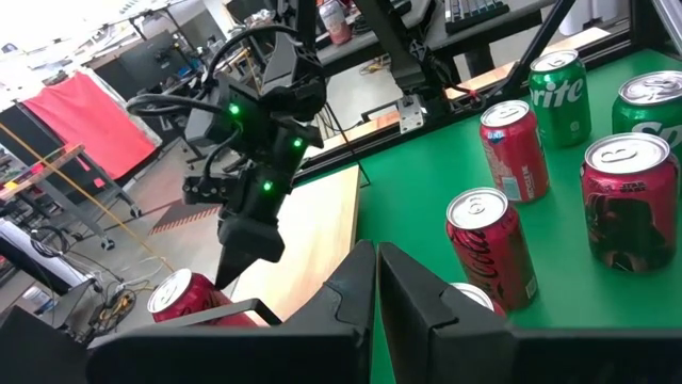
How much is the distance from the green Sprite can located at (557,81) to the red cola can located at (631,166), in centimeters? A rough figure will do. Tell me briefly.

I'd say 22 cm.

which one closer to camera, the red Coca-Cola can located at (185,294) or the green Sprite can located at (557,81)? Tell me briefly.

Closer: the red Coca-Cola can

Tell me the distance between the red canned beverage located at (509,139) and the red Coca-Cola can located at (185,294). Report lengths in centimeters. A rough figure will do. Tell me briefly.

roughly 39 cm

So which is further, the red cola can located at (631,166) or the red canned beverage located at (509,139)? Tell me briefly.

That's the red canned beverage.

